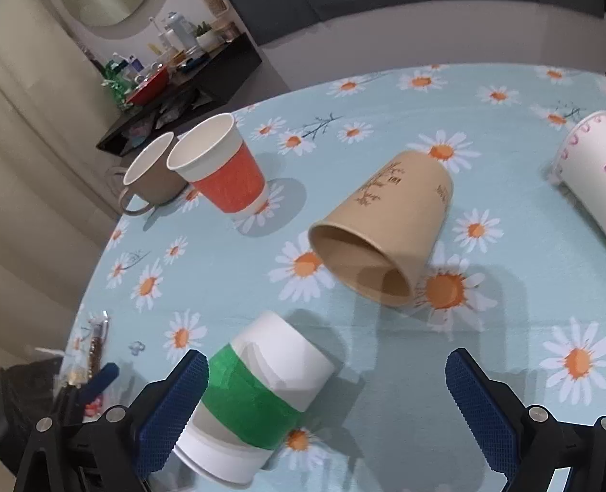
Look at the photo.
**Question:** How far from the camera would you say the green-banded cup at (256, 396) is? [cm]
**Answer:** 12.8 cm

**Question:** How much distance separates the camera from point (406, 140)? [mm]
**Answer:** 265 mm

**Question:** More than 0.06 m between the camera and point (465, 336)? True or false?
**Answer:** true

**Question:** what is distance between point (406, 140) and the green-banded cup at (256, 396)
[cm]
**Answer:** 25.5 cm

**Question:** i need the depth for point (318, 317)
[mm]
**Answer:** 200 mm

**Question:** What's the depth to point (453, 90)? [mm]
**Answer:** 286 mm

